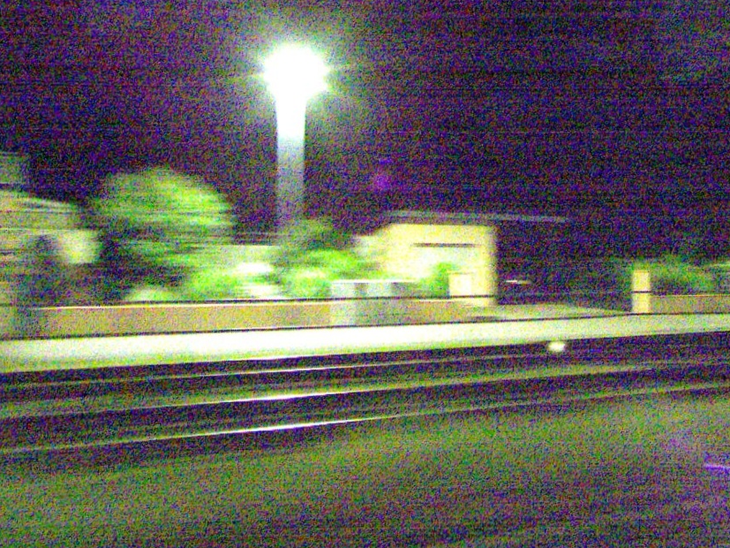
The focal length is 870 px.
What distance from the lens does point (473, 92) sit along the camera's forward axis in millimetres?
36357

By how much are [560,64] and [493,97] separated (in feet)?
18.1

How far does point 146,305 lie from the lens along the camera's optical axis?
20484mm

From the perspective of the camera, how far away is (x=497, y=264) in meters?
30.9

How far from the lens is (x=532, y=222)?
32.1 metres

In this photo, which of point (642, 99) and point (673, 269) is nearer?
point (673, 269)

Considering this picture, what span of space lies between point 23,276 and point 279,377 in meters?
10.8

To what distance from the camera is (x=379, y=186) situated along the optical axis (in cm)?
4455

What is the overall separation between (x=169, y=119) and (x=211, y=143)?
458cm

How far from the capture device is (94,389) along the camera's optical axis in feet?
32.4

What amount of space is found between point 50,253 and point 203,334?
16139mm

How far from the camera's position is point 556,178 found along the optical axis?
3712 centimetres

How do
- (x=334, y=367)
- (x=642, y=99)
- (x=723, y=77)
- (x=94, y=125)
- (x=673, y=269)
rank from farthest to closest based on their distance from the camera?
(x=94, y=125), (x=723, y=77), (x=642, y=99), (x=673, y=269), (x=334, y=367)

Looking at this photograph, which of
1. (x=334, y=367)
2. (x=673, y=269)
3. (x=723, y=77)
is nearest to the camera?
(x=334, y=367)

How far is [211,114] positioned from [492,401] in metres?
41.9

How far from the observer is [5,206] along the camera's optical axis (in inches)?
1054

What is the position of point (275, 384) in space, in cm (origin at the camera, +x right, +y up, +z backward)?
(-97, -121, -1012)

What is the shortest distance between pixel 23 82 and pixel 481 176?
2569 centimetres

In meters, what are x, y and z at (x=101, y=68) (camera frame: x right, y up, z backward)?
(-13.15, 10.05, -46.06)

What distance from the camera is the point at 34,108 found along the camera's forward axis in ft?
148

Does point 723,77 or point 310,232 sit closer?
point 310,232

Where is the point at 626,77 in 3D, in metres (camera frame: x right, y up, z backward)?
(11.96, 8.65, -38.29)

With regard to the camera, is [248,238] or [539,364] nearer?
[539,364]
